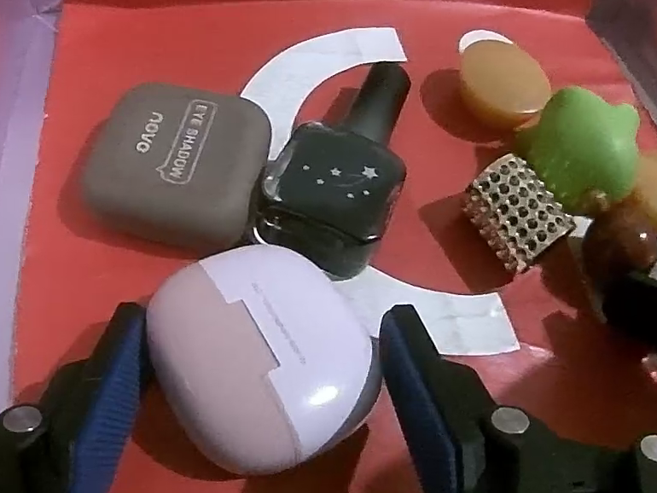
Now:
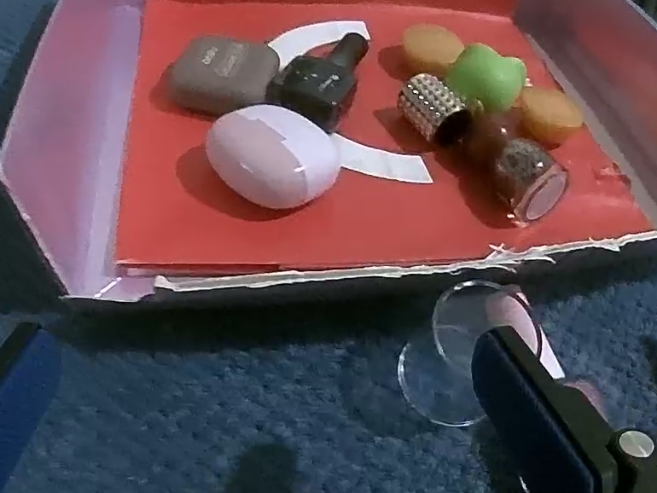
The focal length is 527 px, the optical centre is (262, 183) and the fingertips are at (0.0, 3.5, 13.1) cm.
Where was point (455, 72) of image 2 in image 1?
[546, 141]
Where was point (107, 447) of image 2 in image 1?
out of view
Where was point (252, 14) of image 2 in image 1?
[228, 23]
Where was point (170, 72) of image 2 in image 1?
[89, 161]
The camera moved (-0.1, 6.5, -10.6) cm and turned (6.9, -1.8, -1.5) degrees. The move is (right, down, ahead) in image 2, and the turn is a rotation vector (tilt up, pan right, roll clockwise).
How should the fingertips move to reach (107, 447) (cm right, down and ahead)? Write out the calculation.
Match in image 1: out of view, so can't triangulate
Estimated depth ≈ 14.1 cm
Right of the camera ≈ -4.7 cm
Down from the camera ≈ 8.0 cm
From the fingertips = (right, down, depth) − fingertips = (-4.7, 8.0, 14.1) − (0.0, 3.5, 13.1) = (-4.7, 4.5, 1.0) cm
If I closed now, would that point be between the fingertips? no
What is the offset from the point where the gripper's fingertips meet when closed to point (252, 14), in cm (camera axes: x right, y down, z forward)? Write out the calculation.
Match in image 1: (228, 23)
Lens distortion: small
With the camera's turn undone = (228, 23) rotated by (-6.9, 1.8, 1.5) degrees = (249, 90)
Shift in y = 90 − 14 = 76 px
Pixels from centre = 90 − 183 = -93 px
Depth = (focal length × move down − pixels from centre × move ahead) ÷ shift = (527 × 6.5 − (-93) × (-10.6)) ÷ 76 = (3425.5 − 985.8) ÷ 76 = 2439.7 ÷ 76 = 32.1 cm
Right of the camera ≈ -0.6 cm
Down from the camera ≈ -10.6 cm
From the fingertips = (right, down, depth) − fingertips = (-0.6, -10.6, 32.1) − (0.0, 3.5, 13.1) = (-0.6, -14.1, 19.0) cm
If I closed now, would that point be between the fingertips? no
